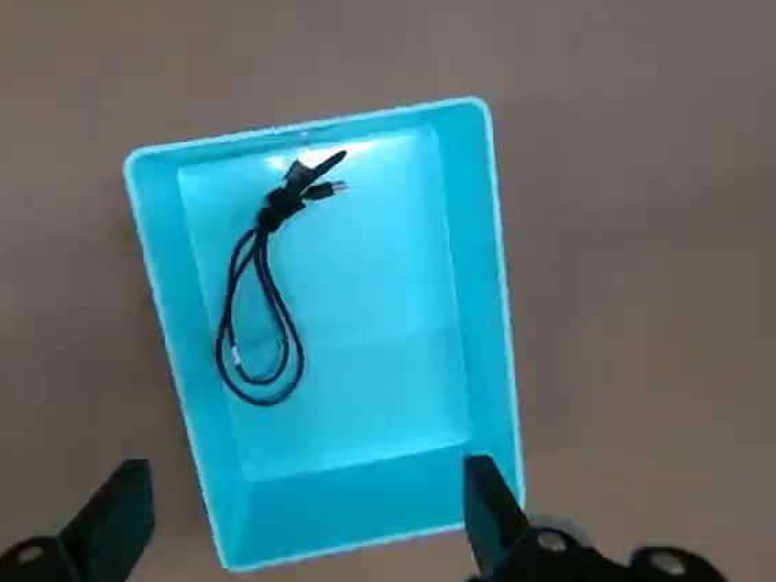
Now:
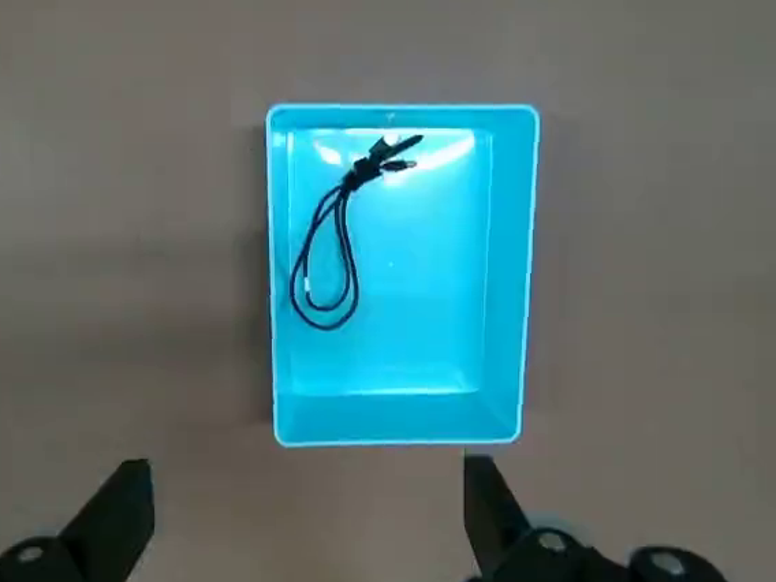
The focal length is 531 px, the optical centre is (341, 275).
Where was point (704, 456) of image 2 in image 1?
[741, 463]
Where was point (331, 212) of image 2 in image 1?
[250, 261]
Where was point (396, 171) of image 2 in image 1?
[322, 198]
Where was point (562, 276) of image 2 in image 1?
[546, 288]
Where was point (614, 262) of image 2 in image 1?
[606, 261]
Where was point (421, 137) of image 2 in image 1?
[345, 152]
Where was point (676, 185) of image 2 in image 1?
[667, 155]
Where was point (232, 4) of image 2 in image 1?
[69, 17]
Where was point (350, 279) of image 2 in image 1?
[288, 337]
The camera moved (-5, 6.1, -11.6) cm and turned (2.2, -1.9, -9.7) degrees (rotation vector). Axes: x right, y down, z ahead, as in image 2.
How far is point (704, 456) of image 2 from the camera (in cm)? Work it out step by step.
In image 1: (741, 463)
Lens distortion: small
Without the rotation = (741, 463) rotated by (-2.2, 1.9, 9.7) degrees = (735, 561)
Disparity in y = 561 − 456 = 105 px
Pixels from centre = 561 − 275 = 286 px
Depth = (focal length × move down − pixels from centre × move ahead) ÷ disparity = (531 × 6.1 − 286 × (-11.6)) ÷ 105 = (3239.1 − (-3317.6)) ÷ 105 = 6556.7 ÷ 105 = 62.4 cm
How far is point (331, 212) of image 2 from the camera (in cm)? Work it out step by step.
In image 1: (250, 261)
Lens distortion: small
Without the rotation = (250, 261) rotated by (-2.2, 1.9, 9.7) degrees = (270, 268)
Disparity in x = 270 − 331 = -61 px
Pixels from centre = 270 − 341 = -71 px
Depth = (focal length × move right − pixels from centre × move ahead) ÷ disparity = (531 × (-5) − (-71) × (-11.6)) ÷ (-61) = (-2655 − 823.6) ÷ (-61) = -3478.6 ÷ (-61) = 57.0 cm
